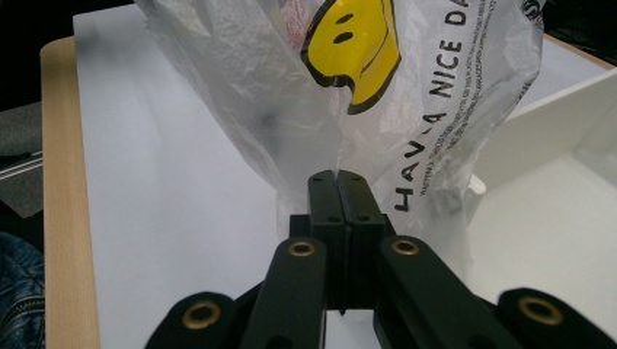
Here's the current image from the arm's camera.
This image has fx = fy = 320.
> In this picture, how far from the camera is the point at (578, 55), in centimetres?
About 35.0 centimetres.
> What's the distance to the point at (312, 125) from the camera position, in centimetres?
About 12.7 centimetres.
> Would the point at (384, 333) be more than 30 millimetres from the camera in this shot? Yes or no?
Yes.
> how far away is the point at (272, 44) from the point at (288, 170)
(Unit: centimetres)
About 5.4 centimetres.
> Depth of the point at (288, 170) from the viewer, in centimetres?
About 14.1 centimetres.
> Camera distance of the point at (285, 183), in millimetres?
About 145 millimetres.
